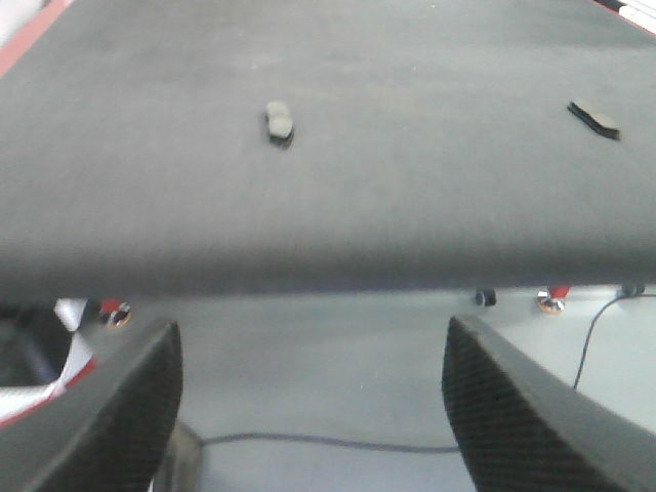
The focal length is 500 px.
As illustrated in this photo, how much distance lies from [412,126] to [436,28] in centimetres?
44.6

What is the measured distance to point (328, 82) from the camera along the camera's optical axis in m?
0.778

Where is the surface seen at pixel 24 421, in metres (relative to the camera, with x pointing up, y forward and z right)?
(-0.029, 0.075, -0.042)

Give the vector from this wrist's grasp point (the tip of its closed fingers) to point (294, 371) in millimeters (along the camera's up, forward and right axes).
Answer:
(-300, 1015, -44)

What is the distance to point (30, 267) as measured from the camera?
48.4 cm

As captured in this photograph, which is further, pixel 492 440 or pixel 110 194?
pixel 110 194

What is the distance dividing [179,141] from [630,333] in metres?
1.500

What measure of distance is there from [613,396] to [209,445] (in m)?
1.044

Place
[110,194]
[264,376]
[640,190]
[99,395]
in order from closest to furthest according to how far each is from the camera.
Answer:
[99,395]
[110,194]
[640,190]
[264,376]

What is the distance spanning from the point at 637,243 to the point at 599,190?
8.0 cm

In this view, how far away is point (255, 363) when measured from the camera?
1150 millimetres

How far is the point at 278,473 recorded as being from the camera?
0.986m

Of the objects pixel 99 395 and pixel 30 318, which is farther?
pixel 30 318

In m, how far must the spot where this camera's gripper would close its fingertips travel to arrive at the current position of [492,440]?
0.042

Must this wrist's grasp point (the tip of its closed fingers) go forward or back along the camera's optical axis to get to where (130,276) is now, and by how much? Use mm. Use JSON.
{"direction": "forward", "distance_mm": 362}

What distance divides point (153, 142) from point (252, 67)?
267 millimetres

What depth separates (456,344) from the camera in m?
0.114

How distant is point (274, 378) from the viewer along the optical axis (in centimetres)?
111.9

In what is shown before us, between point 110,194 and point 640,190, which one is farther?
point 640,190

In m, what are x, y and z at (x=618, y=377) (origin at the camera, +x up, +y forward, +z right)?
(-0.422, 1.398, 0.834)

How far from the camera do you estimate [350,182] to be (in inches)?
22.26

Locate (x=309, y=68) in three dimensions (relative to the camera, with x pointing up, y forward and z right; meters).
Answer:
(0.252, 0.821, -0.008)

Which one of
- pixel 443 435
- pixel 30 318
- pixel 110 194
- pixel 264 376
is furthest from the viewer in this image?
pixel 443 435

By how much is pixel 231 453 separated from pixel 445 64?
834 mm

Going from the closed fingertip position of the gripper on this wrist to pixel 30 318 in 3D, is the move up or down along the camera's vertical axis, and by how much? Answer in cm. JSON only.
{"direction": "down", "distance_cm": 9.1}

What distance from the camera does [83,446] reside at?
71mm

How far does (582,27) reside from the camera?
3.552 ft
